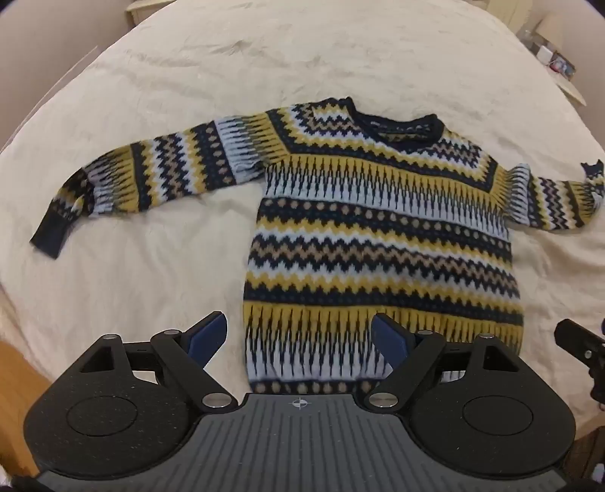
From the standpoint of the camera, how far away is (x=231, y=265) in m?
0.320

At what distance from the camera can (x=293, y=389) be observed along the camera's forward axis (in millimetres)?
266

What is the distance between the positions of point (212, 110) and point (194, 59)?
212mm

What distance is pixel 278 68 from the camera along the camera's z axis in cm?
47.1

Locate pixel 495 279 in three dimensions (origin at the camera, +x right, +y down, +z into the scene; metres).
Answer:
(0.259, 0.035, 0.302)

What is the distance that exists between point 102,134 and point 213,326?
19.24 inches

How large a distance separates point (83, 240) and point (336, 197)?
36.1 centimetres

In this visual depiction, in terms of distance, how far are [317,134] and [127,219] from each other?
30.5 cm

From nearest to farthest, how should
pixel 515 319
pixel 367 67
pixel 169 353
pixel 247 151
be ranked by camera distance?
1. pixel 169 353
2. pixel 515 319
3. pixel 247 151
4. pixel 367 67

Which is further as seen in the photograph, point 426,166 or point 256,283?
point 426,166

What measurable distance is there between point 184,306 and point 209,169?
18.7 cm

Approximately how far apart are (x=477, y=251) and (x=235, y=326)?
1.043ft

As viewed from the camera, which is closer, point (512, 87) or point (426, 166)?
point (426, 166)

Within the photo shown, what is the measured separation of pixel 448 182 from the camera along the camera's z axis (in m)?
0.368

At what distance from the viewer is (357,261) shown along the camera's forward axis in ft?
1.035

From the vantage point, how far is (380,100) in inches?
17.39

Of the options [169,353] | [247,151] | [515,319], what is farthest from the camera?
[247,151]

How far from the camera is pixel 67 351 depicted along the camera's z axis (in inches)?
9.77

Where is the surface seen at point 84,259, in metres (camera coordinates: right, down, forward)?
(-0.294, 0.010, 0.303)

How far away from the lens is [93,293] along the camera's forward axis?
11.28 inches

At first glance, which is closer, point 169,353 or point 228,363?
point 169,353

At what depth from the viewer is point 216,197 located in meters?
0.354

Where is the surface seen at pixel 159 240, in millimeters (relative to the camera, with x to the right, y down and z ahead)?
(-179, -16, 332)
